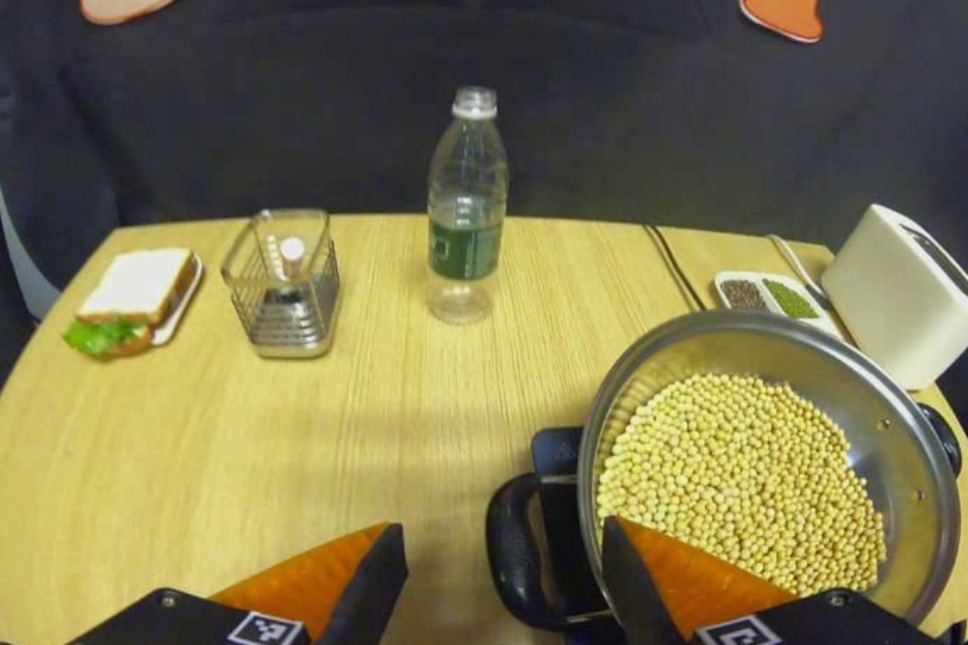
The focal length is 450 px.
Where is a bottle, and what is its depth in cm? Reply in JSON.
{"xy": [469, 167], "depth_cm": 29.9}
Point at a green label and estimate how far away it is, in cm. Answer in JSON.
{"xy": [463, 248], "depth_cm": 34.4}
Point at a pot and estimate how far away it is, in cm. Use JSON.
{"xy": [736, 342], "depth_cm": 28.2}
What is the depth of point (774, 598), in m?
0.074
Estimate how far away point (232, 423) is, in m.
0.291
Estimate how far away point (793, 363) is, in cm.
27.8
